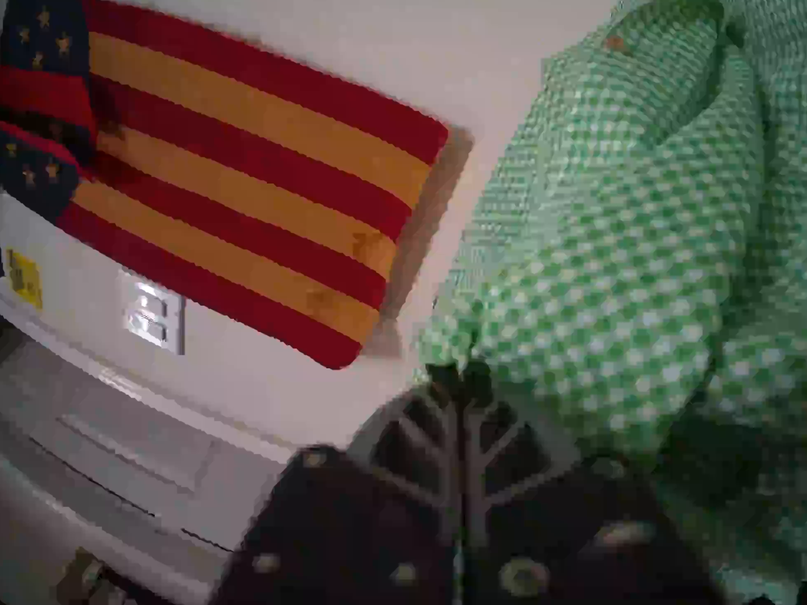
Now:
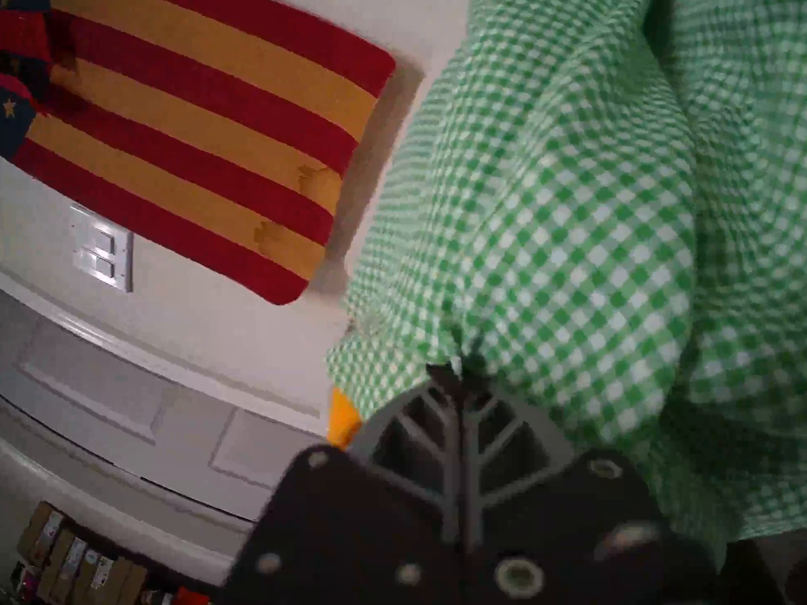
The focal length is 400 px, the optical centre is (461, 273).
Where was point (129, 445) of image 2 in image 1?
[170, 497]
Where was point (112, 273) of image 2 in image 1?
[164, 336]
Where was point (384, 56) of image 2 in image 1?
[437, 126]
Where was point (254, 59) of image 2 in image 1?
[306, 130]
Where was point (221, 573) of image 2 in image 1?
out of view
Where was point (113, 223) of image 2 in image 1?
[159, 286]
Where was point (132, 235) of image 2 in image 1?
[184, 300]
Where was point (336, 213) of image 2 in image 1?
[390, 278]
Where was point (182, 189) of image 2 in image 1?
[235, 256]
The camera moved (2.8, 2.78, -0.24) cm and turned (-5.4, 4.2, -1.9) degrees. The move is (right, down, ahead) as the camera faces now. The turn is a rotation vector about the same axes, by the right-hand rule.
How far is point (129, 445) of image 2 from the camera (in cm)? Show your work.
Match in image 1: (170, 497)
Lens distortion: too large to triangulate
Depth by eye: about 111.0 cm
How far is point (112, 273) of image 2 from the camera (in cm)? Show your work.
Match in image 1: (164, 336)
Lens distortion: too large to triangulate
Depth by eye: about 53.8 cm
